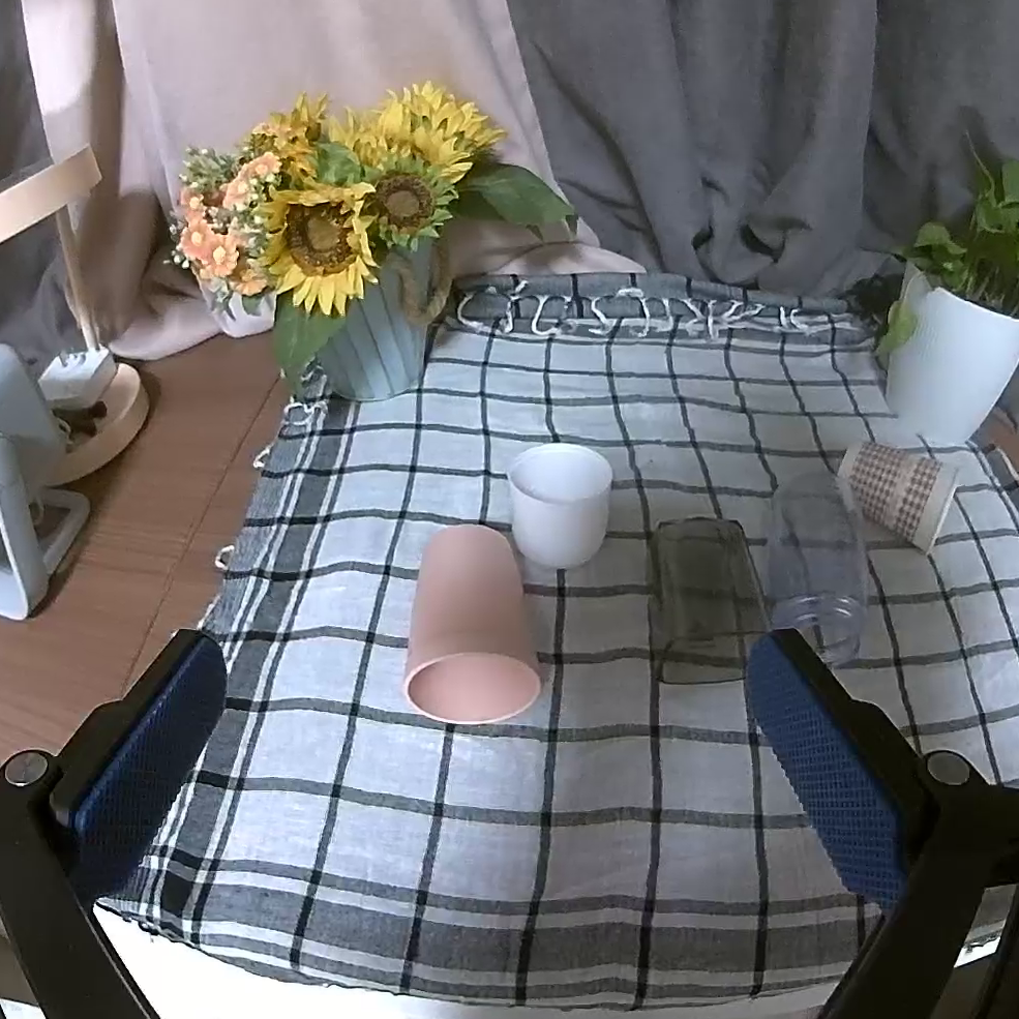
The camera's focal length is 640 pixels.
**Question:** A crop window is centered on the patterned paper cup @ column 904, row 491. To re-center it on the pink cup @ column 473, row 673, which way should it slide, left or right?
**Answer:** left

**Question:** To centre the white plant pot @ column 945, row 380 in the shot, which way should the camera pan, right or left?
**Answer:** right

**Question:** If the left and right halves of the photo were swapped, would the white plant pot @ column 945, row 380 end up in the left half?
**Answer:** yes

